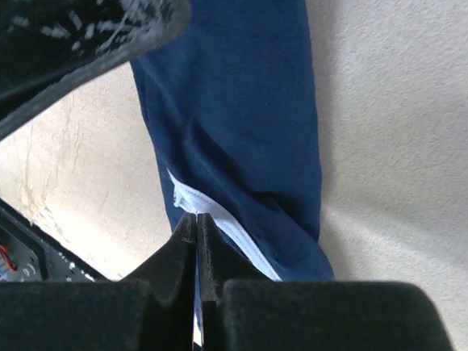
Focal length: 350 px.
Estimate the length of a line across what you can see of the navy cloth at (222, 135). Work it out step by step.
True size ≈ 7.2 cm
Opposite edges: (153, 142), (316, 126)
Size in the image = √((316 − 153)² + (142 − 126)²) = 164 px
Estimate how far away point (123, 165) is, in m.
0.215
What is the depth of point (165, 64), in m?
0.141
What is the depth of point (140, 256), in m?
0.258
